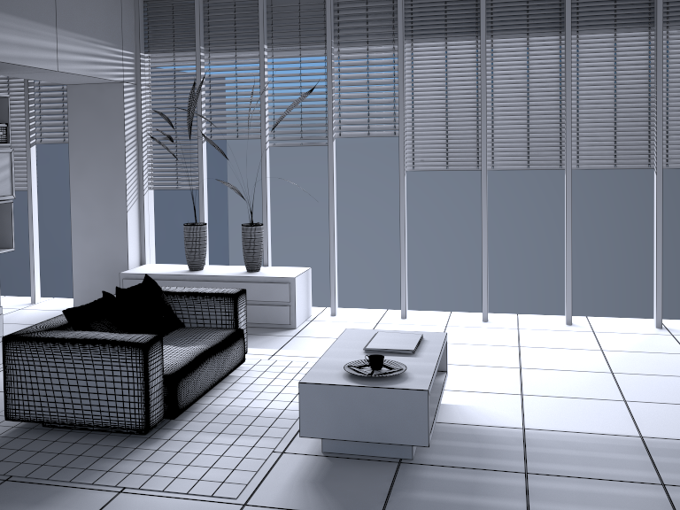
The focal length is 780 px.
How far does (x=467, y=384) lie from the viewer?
5251 millimetres

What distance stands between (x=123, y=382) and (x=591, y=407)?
272cm

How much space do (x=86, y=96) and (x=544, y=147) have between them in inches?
169

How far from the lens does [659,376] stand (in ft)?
17.7

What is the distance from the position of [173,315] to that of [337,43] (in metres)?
3.13

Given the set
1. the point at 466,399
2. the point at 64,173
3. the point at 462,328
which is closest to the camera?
the point at 466,399

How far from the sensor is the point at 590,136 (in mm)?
6778

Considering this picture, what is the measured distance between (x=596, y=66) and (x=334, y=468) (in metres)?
4.44

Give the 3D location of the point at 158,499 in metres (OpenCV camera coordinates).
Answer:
(-0.82, 1.09, 3.59)

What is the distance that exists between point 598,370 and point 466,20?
3223 mm

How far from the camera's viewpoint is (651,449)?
4.16m

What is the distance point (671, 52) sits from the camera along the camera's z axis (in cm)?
656

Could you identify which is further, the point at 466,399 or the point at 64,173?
the point at 64,173

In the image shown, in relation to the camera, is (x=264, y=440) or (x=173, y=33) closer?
(x=264, y=440)

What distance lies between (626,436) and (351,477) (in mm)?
1569

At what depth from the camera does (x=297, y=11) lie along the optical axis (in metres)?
7.15

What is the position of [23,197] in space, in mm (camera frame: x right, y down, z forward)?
(-5651, -1014, 13680)

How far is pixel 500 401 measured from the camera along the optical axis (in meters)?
4.91

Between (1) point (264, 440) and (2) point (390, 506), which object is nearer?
(2) point (390, 506)

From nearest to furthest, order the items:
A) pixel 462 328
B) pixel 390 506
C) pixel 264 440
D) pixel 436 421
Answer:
pixel 390 506
pixel 264 440
pixel 436 421
pixel 462 328

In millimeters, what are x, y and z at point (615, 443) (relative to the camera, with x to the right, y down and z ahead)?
(1434, 971, 4242)

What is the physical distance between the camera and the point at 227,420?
15.1 ft

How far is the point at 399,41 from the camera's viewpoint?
6886 mm
